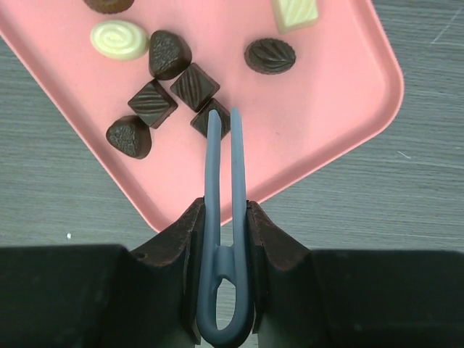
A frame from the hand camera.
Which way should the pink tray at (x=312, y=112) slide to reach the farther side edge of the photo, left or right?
left
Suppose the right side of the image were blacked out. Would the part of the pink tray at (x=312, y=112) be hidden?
yes
